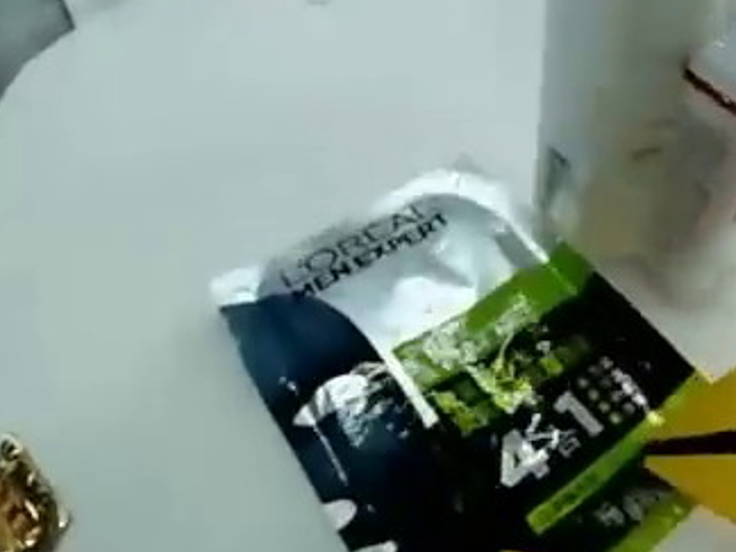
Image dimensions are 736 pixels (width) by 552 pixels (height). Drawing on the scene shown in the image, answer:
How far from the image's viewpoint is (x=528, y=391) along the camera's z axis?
0.132m

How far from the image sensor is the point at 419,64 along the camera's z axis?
269 millimetres

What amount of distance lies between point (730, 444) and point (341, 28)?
0.350 meters

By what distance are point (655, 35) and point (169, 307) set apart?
18.9 centimetres

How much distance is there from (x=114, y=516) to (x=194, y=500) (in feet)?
0.118

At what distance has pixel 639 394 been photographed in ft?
0.405

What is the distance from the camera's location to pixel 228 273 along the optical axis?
0.183m

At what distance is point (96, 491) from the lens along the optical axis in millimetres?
144

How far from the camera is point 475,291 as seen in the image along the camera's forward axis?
157mm

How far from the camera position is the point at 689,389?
0.120 meters

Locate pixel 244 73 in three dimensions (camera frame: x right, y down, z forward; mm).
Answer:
(-91, -142, 311)

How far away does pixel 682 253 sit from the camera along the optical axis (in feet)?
0.406

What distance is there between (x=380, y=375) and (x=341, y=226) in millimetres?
70

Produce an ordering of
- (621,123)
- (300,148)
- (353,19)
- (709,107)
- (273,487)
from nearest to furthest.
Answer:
(709,107) < (621,123) < (273,487) < (300,148) < (353,19)

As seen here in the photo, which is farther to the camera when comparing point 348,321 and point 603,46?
point 348,321

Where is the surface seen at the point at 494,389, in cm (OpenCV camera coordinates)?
(3.7, 3.3, 13.5)

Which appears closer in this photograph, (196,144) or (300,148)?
(300,148)

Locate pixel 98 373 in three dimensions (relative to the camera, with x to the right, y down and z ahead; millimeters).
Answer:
(-114, 35, 176)

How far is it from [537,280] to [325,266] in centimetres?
7.5

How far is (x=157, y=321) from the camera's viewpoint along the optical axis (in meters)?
0.184

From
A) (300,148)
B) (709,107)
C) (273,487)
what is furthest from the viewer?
(300,148)

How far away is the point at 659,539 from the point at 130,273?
23.0cm

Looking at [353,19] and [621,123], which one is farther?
[353,19]
